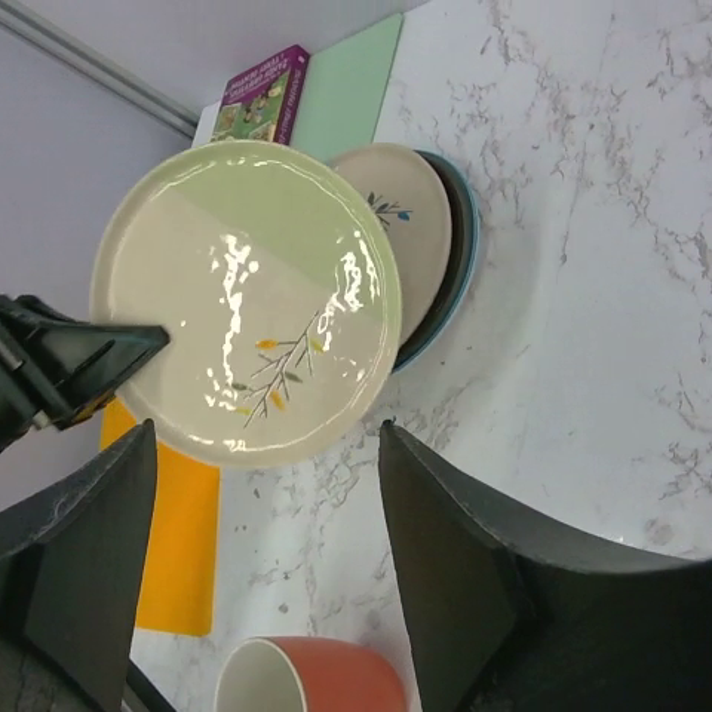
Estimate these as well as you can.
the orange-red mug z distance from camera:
36.9 cm
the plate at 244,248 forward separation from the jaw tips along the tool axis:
21.5 cm
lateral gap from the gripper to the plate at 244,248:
1.7 cm to the left
